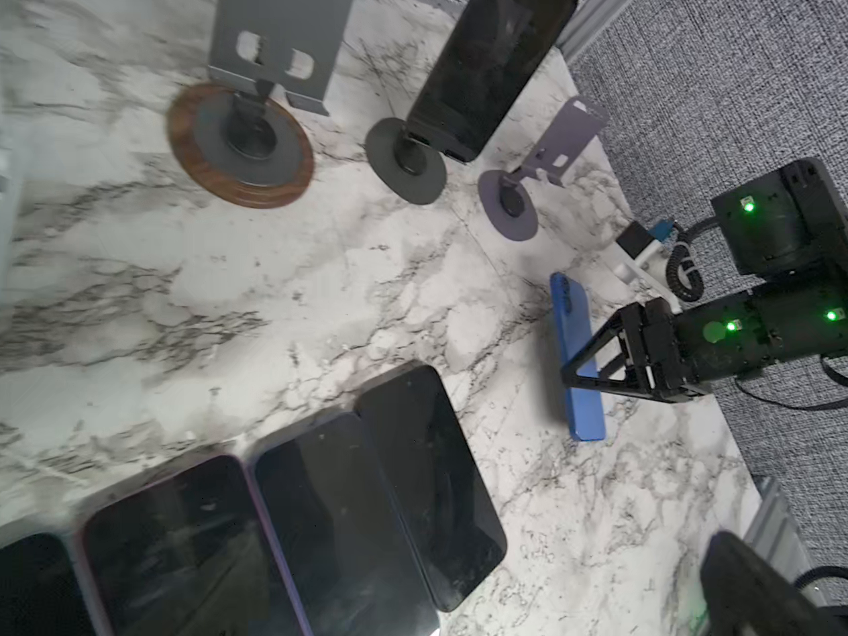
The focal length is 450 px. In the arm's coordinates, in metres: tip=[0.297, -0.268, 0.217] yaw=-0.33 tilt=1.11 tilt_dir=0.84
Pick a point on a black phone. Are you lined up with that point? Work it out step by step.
Black phone: pixel (491, 49)
Going straight down, the gripper lands at: (234, 568)
Gap right in the picture ≈ 0.068 m
Gap up in the picture ≈ 0.311 m
Picture right, in the arm's axes = (cos(yaw), sin(yaw)) = (cos(-0.33), sin(-0.33)) = (0.946, -0.324)
Picture up, in the arm's axes = (-sin(yaw), cos(yaw)) = (0.324, 0.946)
Move = gap right × picture right + gap up × picture up = 0.068 × (0.946, -0.324) + 0.311 × (0.324, 0.946) = (0.165, 0.272) m
New position = tip + move = (0.297, -0.268) + (0.165, 0.272) = (0.462, 0.004) m
Length of the move = √(0.165² + 0.272²) = 0.318 m
Lined up (within 0.02 m)? 0.318 ≥ 0.02, so no
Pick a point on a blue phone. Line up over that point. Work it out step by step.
Blue phone: pixel (586, 415)
Going straight down, the gripper lands at: (234, 568)
Gap right in the picture ≈ 0.255 m
Gap up in the picture ≈ 0.112 m
Picture right, in the arm's axes = (cos(yaw), sin(yaw)) = (cos(-0.33), sin(-0.33)) = (0.946, -0.324)
Picture up, in the arm's axes = (-sin(yaw), cos(yaw)) = (0.324, 0.946)
Move = gap right × picture right + gap up × picture up = 0.255 × (0.946, -0.324) + 0.112 × (0.324, 0.946) = (0.278, 0.023) m
New position = tip + move = (0.297, -0.268) + (0.278, 0.023) = (0.575, -0.245) m
Length of the move = √(0.278² + 0.023²) = 0.279 m
Lined up before moving (within 0.02 m)? 0.279 ≥ 0.02, so no
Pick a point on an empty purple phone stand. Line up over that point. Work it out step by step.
Empty purple phone stand: pixel (555, 153)
Going straight down, the gripper lands at: (234, 568)
Gap right in the picture ≈ 0.195 m
Gap up in the picture ≈ 0.337 m
Picture right, in the arm's axes = (cos(yaw), sin(yaw)) = (cos(-0.33), sin(-0.33)) = (0.946, -0.324)
Picture up, in the arm's axes = (-sin(yaw), cos(yaw)) = (0.324, 0.946)
Move = gap right × picture right + gap up × picture up = 0.195 × (0.946, -0.324) + 0.337 × (0.324, 0.946) = (0.294, 0.256) m
New position = tip + move = (0.297, -0.268) + (0.294, 0.256) = (0.591, -0.012) m
Length of the move = √(0.294² + 0.256²) = 0.390 m
Lined up before moving (within 0.02 m)? 0.390 ≥ 0.02, so no
